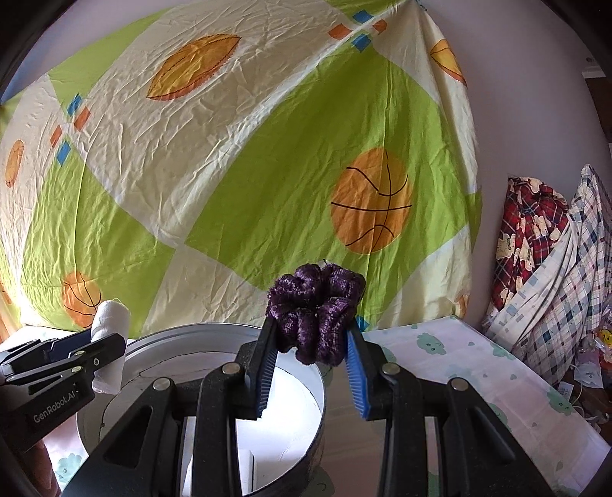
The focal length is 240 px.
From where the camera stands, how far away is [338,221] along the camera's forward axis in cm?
34.5

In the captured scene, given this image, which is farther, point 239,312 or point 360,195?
point 239,312

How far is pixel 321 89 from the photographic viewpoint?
0.905ft

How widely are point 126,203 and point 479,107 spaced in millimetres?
702

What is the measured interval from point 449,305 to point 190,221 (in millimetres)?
477

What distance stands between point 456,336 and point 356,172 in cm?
32.2

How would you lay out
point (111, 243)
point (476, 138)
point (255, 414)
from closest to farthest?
point (255, 414), point (111, 243), point (476, 138)

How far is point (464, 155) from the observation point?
31.4 cm

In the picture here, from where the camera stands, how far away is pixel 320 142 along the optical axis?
0.314 metres

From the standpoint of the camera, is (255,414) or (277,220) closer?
(255,414)

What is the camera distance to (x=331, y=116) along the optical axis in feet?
0.990

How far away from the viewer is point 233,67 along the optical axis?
0.243 m

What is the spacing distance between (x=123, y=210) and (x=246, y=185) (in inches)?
7.83

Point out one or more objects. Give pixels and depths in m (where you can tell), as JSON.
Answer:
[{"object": "white roll", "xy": [111, 324], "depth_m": 0.135}, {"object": "white square", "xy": [244, 470]}, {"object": "purple velvet scrunchie", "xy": [316, 313], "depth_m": 0.118}]

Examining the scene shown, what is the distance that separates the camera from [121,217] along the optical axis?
26.9 cm

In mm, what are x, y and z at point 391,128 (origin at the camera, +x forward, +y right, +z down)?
(309, 131, -213)

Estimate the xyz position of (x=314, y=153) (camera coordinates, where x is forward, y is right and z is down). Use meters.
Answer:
(0.318, 0.009, -0.160)

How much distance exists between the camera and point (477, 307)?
44.3cm
